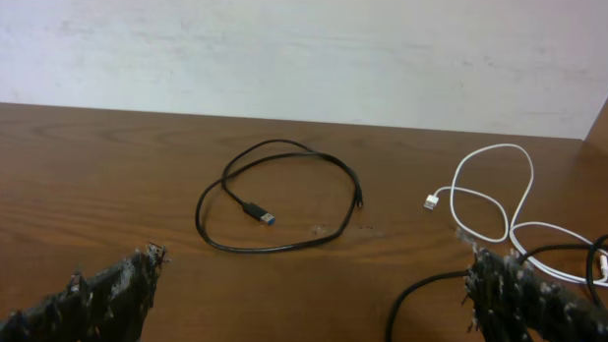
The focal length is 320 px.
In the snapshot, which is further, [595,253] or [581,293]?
[595,253]

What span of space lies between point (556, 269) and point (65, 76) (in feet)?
2.590

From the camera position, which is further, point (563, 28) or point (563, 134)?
point (563, 134)

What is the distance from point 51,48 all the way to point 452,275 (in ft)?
2.317

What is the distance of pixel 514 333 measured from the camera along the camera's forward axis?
7.4 centimetres

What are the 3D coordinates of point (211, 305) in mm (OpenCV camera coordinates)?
(-79, 114, 271)

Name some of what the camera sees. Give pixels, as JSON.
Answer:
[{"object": "white cable", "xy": [527, 180]}]

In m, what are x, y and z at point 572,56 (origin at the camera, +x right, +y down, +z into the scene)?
(0.463, -0.198, 0.543)

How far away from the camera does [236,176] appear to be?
0.440 metres

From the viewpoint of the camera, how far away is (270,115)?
0.608 metres

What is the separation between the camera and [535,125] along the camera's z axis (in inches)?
24.08

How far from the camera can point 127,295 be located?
0.085 m

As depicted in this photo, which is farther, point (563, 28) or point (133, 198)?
point (563, 28)

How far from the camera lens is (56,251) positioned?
309mm

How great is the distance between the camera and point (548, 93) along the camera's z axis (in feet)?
1.897

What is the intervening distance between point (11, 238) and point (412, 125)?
605 millimetres

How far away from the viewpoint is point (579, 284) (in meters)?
0.313

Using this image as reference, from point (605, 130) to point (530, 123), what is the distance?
12.4cm
